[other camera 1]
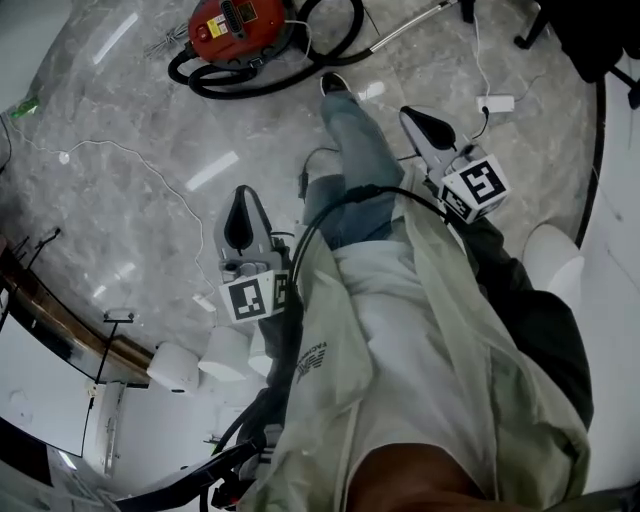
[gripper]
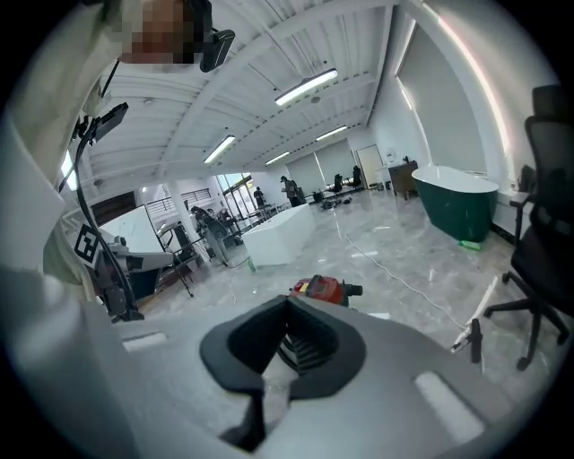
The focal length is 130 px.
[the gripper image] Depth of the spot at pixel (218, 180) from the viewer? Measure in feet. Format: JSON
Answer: {"estimate_ft": 16.9}
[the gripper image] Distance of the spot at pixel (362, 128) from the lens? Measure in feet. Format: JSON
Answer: {"estimate_ft": 14.9}
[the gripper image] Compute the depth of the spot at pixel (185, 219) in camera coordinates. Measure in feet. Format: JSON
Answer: {"estimate_ft": 10.7}
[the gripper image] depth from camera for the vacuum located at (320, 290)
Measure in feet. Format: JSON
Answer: {"estimate_ft": 2.0}
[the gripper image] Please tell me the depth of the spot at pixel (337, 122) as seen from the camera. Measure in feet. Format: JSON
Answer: {"estimate_ft": 13.5}
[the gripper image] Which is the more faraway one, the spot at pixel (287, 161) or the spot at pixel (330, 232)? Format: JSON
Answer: {"estimate": "spot at pixel (287, 161)"}
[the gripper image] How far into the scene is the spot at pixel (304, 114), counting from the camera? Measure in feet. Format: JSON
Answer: {"estimate_ft": 10.5}
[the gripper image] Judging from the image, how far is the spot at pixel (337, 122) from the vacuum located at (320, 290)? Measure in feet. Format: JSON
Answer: {"estimate_ft": 19.0}
